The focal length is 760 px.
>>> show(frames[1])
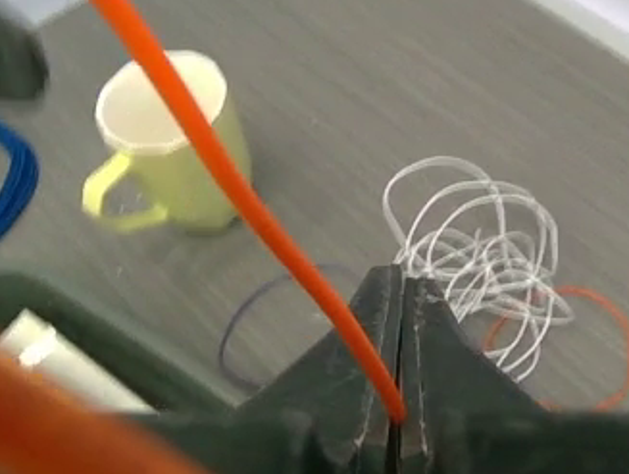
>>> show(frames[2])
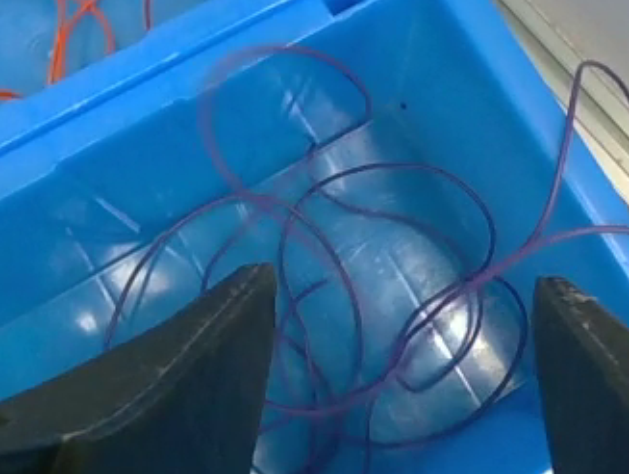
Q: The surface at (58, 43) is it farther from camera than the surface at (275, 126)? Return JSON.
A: {"result": true}
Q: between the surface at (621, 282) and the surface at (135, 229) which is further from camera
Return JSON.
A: {"result": "surface at (135, 229)"}
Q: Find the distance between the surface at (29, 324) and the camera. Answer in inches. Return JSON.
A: {"result_in": 11.9}
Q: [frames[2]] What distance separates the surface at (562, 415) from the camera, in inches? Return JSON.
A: {"result_in": 4.7}
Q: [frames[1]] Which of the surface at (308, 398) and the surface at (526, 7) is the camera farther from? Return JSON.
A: {"result": "surface at (526, 7)"}
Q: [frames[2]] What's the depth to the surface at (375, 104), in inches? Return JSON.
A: {"result_in": 11.8}
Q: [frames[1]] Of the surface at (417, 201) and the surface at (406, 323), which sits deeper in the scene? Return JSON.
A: {"result": "surface at (417, 201)"}
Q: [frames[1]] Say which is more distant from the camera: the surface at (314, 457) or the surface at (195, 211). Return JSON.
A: {"result": "surface at (195, 211)"}
